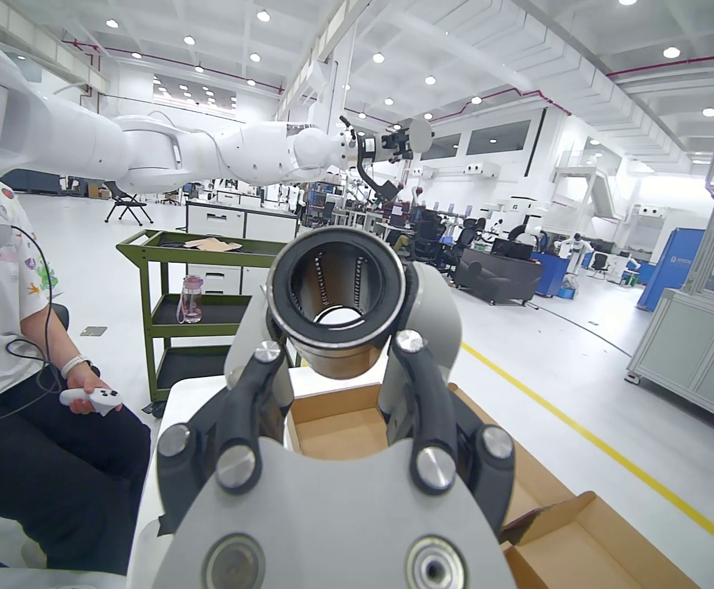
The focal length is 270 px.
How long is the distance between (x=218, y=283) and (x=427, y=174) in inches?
226.28

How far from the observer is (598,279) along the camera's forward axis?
5.185 meters

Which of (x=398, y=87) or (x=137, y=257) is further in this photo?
(x=398, y=87)

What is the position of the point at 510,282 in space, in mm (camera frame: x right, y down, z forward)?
(2039, -17, 3273)

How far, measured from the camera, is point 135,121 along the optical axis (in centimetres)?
38.4

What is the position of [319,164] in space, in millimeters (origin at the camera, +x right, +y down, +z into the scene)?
(-56, -236, 524)

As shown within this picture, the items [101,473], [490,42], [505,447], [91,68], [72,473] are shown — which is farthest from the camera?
[91,68]

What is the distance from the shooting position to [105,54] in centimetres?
485.4

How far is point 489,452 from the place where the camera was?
0.065 metres

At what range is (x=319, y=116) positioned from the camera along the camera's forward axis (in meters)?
3.904

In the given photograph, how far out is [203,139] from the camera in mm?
450

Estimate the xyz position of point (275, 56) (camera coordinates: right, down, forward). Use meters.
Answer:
(-1.312, -4.161, 4.688)

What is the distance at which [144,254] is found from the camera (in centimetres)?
91.4

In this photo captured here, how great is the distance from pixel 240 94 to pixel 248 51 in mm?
1353

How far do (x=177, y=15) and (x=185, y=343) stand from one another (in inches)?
205.19

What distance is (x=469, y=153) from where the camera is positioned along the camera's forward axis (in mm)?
5743

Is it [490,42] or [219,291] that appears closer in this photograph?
[219,291]

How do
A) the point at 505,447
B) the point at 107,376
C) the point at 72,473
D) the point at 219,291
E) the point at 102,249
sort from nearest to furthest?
1. the point at 505,447
2. the point at 72,473
3. the point at 107,376
4. the point at 219,291
5. the point at 102,249

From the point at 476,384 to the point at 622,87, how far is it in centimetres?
412.8

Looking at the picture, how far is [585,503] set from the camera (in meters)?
0.403

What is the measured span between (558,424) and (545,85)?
382.6 centimetres

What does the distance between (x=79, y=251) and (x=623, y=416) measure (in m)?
5.062

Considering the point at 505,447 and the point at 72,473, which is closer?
the point at 505,447
